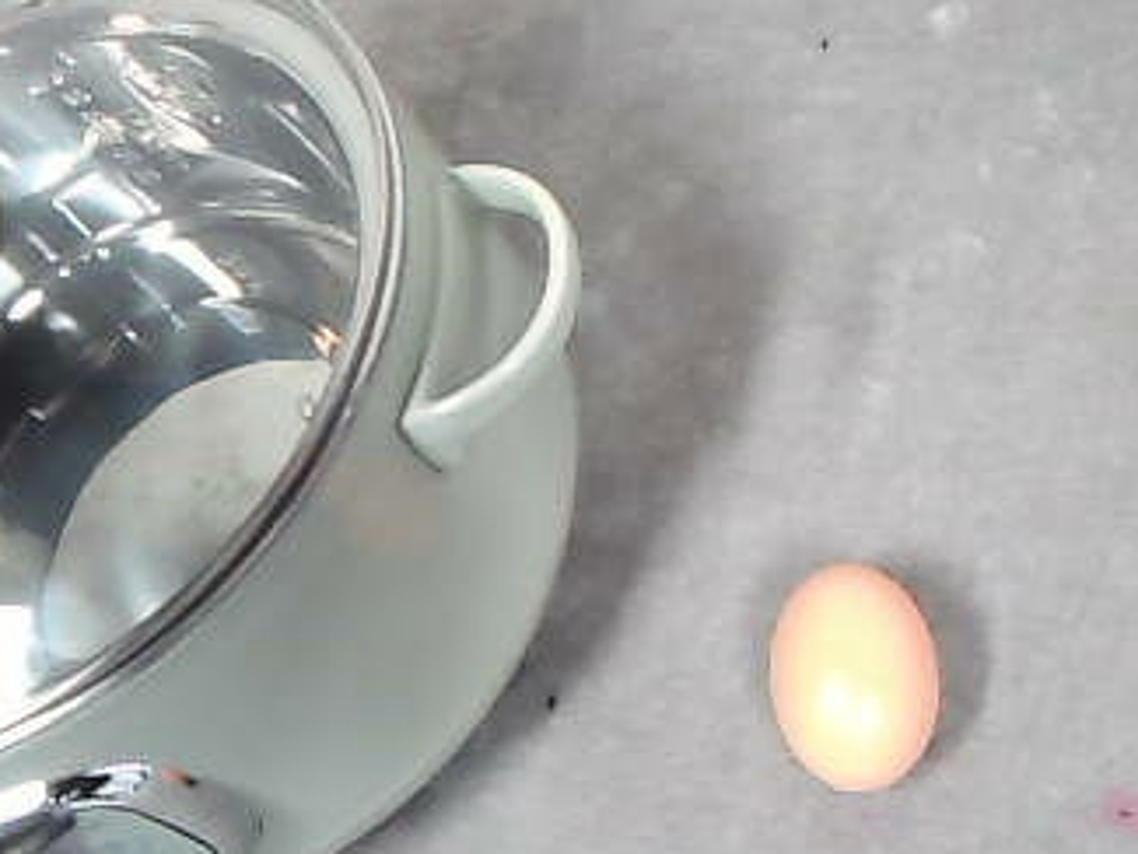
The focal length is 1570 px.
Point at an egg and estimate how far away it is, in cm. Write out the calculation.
Position in the image: (852, 645)
Edges: (856, 565), (856, 789)
Apparent size = 789 - 565 = 224 px
Real size ≈ 5.7 cm
Distance = focal length × real size / apparent size = 1570 × 5.7 / 224 = 40.0 cm
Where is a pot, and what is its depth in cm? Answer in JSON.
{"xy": [152, 530], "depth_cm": 47.7}
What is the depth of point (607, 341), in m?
0.49
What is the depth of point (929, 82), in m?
0.50
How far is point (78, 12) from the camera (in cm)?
41.3
